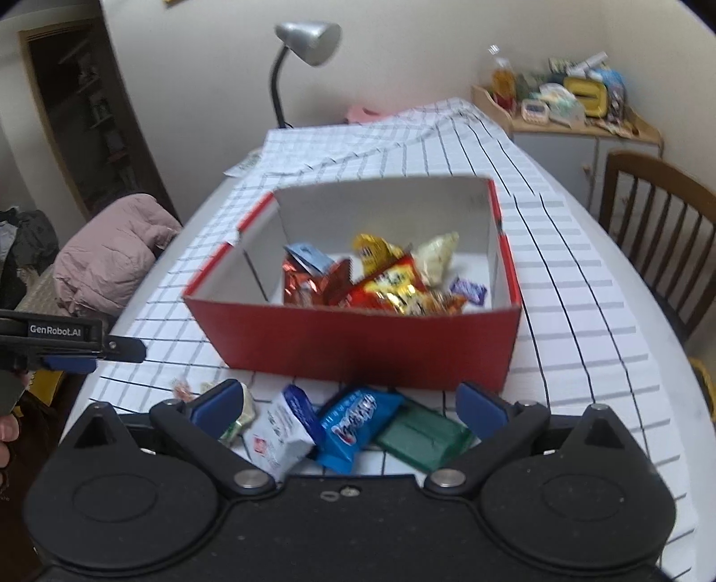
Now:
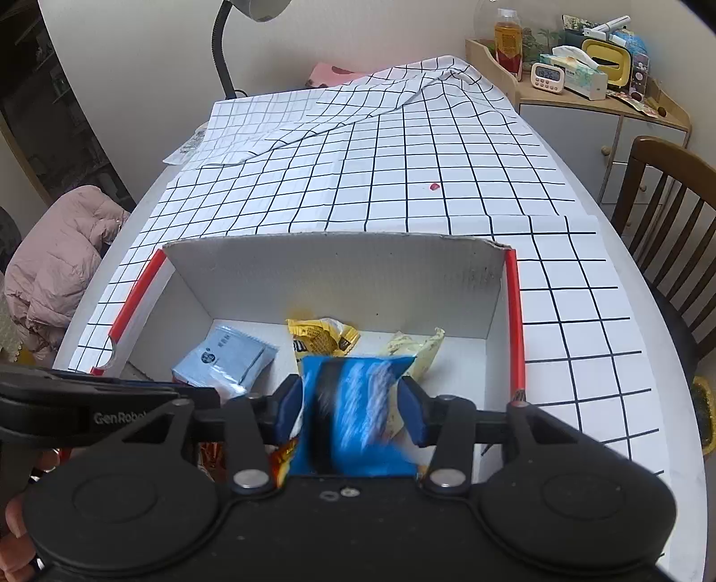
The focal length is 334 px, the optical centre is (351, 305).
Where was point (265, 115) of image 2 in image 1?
[311, 143]
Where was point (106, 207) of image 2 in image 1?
[160, 214]
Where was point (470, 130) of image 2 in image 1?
[474, 152]
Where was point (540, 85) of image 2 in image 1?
[530, 119]
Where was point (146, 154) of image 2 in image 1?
[196, 175]
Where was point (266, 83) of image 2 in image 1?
[308, 121]
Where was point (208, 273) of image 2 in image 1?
[303, 211]
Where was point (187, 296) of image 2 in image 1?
[281, 229]
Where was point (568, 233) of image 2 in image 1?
[543, 204]
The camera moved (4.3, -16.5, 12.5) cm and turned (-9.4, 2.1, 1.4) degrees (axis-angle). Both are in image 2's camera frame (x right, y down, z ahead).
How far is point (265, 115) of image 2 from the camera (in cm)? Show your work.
In image 1: (311, 143)
Lens distortion: too large to triangulate
Depth by eye ≈ 66.7 cm
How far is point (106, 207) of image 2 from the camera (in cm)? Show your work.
In image 1: (160, 214)
Lens distortion: too large to triangulate
Depth by eye ≈ 84.2 cm
